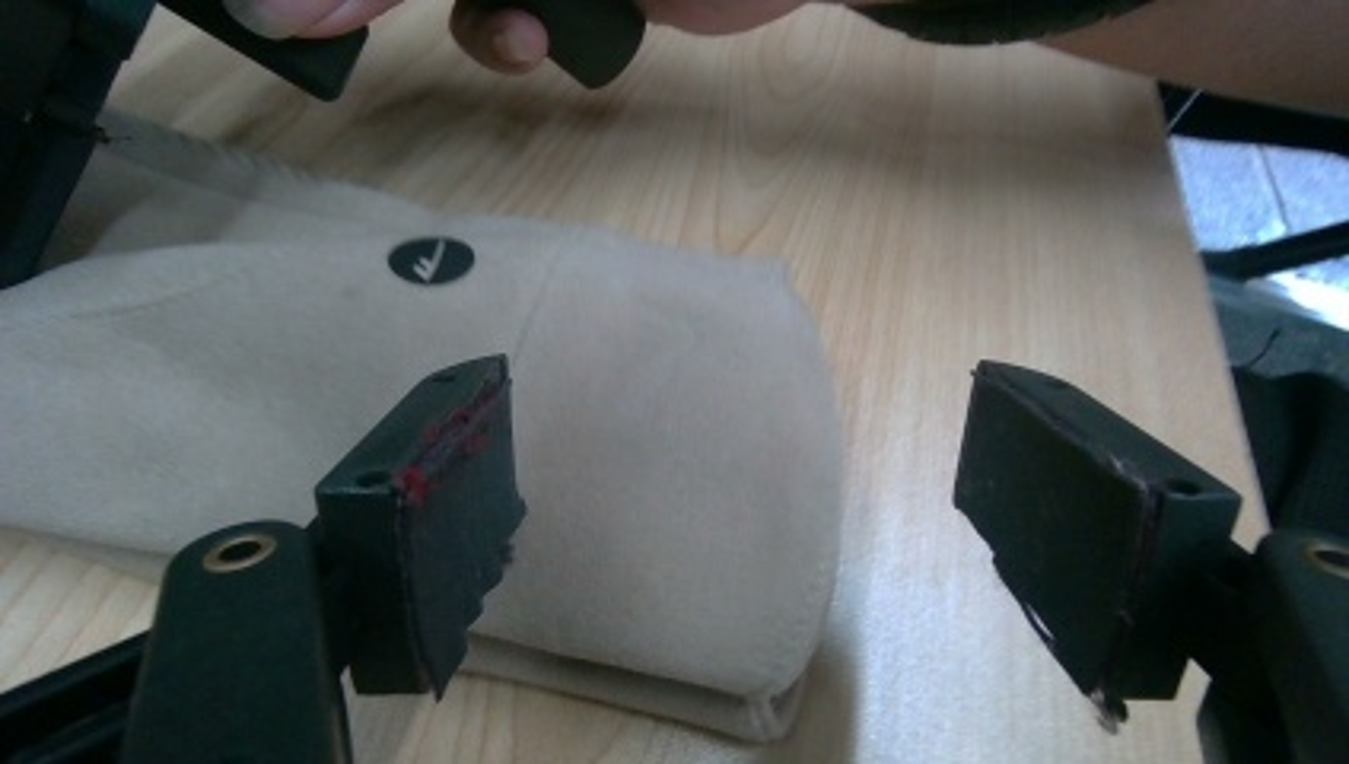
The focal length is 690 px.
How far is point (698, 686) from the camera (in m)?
0.115
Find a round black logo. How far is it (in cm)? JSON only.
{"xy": [427, 262], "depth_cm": 15.1}
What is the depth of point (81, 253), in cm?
15.6
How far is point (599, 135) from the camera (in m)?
0.205
